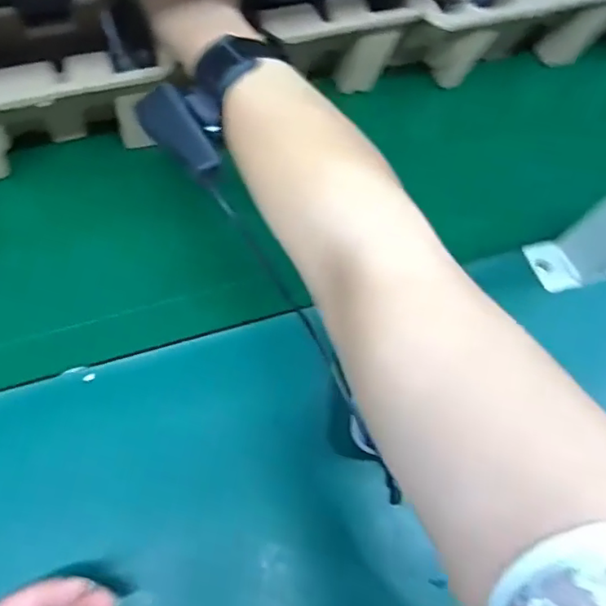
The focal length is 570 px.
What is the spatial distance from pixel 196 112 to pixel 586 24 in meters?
0.446

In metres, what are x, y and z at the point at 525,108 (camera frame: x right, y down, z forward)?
(0.228, -0.207, 0.606)

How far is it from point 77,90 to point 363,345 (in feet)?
0.911

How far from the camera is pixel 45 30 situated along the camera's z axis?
42.8 centimetres

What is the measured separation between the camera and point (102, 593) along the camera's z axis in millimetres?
330

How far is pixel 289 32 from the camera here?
43.5 centimetres

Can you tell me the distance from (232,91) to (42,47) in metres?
0.224

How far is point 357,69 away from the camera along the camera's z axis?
1.738 ft

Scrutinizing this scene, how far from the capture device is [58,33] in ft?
1.419

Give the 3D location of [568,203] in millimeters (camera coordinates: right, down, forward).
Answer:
(225, -91, 521)

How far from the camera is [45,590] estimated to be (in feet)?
1.037

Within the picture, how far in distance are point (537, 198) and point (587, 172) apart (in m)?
0.048

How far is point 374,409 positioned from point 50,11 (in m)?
0.409

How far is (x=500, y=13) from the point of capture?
488 millimetres

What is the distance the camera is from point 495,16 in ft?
1.592

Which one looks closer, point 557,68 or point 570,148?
point 570,148

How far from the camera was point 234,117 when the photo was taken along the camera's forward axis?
330 mm

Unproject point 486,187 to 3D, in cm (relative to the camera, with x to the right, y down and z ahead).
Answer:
(17.0, -11.4, 56.0)

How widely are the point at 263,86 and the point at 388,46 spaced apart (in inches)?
9.54

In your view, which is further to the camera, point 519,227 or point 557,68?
point 557,68
